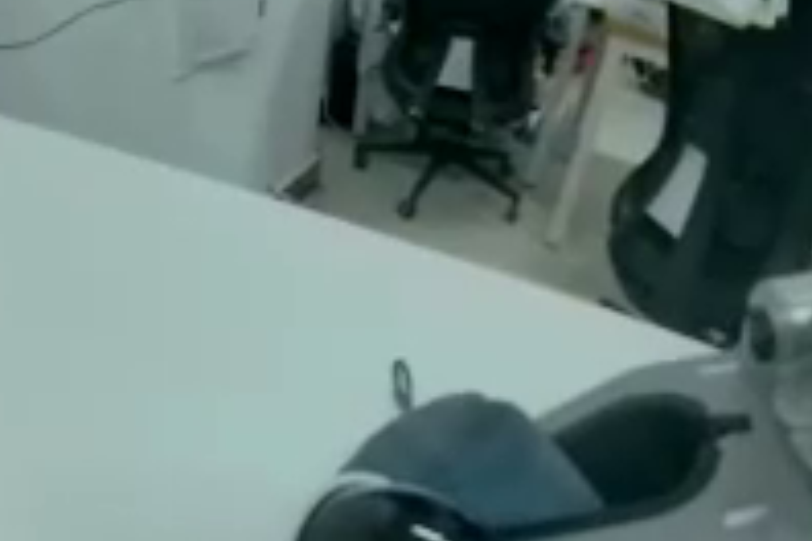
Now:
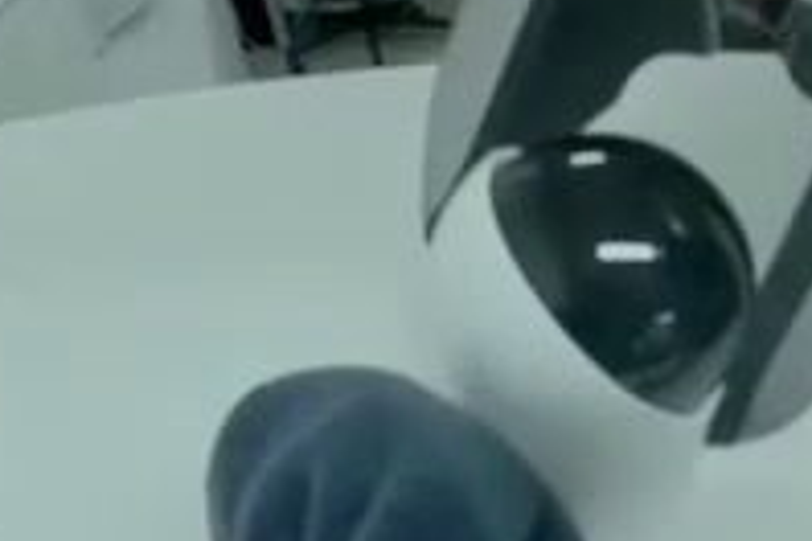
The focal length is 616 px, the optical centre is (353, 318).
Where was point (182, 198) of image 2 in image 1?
[155, 290]
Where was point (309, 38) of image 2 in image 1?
[383, 142]
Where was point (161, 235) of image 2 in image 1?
[119, 319]
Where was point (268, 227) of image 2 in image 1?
[213, 357]
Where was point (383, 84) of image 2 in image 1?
[387, 254]
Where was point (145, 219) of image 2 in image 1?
[114, 295]
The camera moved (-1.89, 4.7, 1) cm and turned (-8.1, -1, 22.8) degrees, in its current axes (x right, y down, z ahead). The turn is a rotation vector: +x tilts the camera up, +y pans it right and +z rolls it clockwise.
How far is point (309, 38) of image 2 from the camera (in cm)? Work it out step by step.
In image 1: (383, 142)
Lens distortion: too large to triangulate
Estimated depth ~ 200.8 cm
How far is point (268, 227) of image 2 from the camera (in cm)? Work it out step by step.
In image 1: (213, 357)
Lens distortion: small
Without the rotation = (213, 357) rotated by (8.1, 1, -22.8) degrees = (233, 321)
Parallax in y = 321 - 227 = 94 px
Pixels from centre = 321 - 318 = 3 px
Depth = (focal length * move down - pixels from centre * move ahead) / parallax = (616 * 4.7 - 3 * 1) / 94 = (2895.2 - 3) / 94 = 2892.2 / 94 = 30.8 cm
